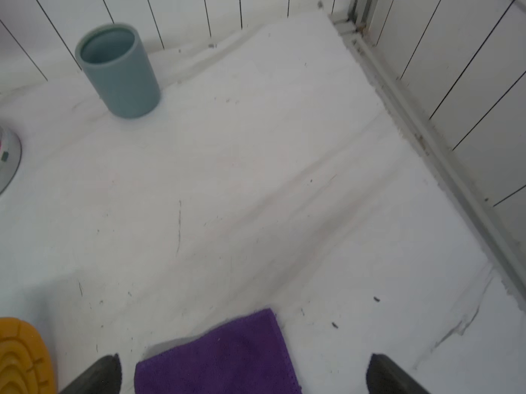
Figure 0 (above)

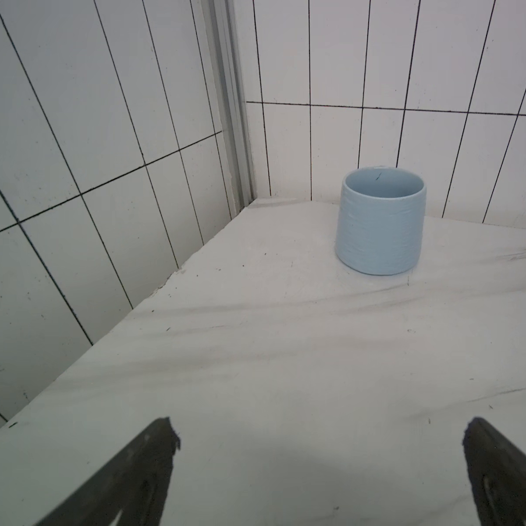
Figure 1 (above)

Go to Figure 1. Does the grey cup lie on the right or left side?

right

